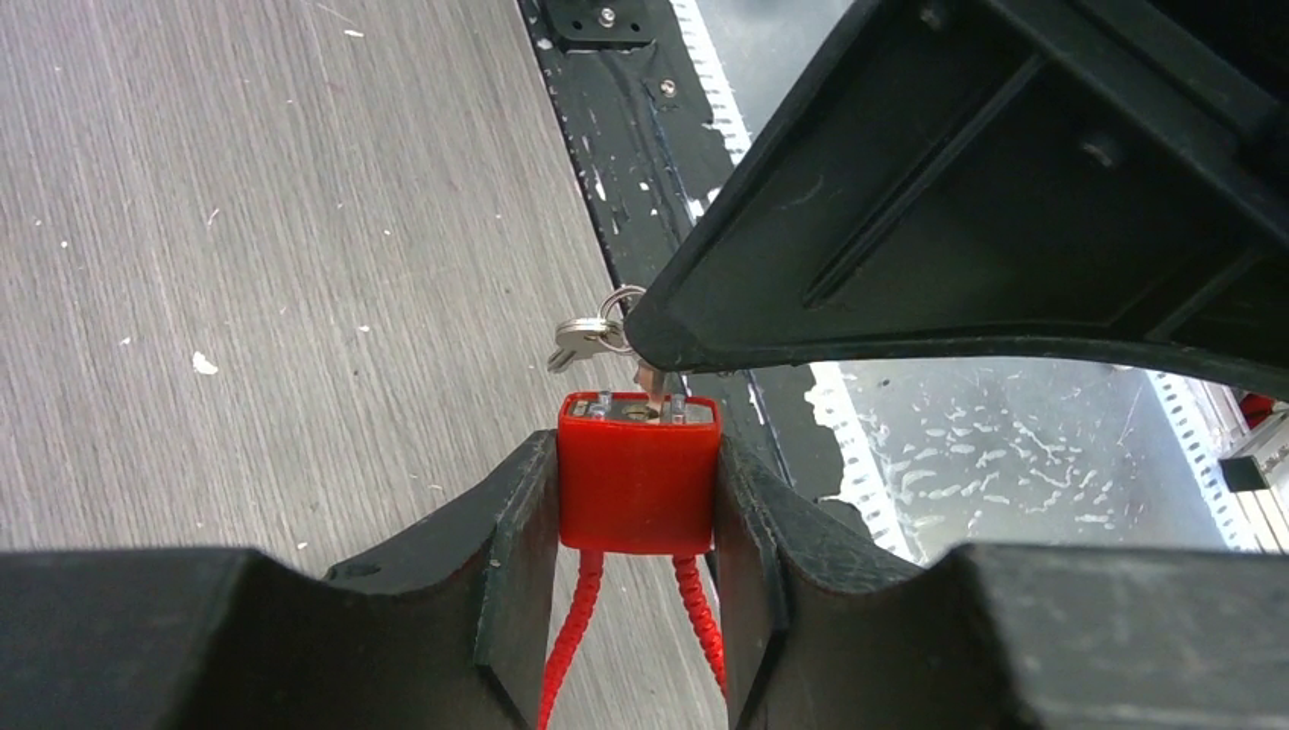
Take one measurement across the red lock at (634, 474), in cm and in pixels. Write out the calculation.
Physical size ≈ 3.3 cm
Opposite edges: (628, 552), (642, 394)
Size in the image = √((642 − 628)² + (552 − 394)²) = 159 px
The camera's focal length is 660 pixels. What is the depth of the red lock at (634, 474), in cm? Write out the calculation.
Depth = focal length × physical size / size in the image = 660 × 3.3 / 159 = 13.7 cm
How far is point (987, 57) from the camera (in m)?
0.088
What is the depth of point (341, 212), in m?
0.305
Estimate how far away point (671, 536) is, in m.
0.136
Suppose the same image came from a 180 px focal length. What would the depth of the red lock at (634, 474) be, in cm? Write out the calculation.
Depth = focal length × physical size / size in the image = 180 × 3.3 / 159 = 3.7 cm
